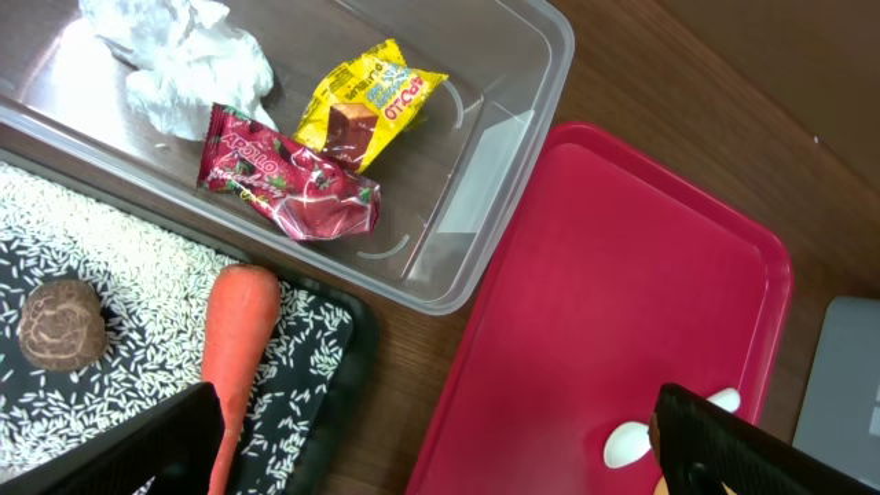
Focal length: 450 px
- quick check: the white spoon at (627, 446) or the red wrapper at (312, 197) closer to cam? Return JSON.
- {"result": "red wrapper"}
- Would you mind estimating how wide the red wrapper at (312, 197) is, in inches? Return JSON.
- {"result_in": 1.9}
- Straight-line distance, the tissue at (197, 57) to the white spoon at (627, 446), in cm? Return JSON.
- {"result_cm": 40.6}
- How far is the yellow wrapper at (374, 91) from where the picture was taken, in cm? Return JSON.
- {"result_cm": 27.7}
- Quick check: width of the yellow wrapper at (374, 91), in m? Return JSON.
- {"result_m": 0.053}
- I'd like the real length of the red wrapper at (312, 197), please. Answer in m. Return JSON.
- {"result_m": 0.106}
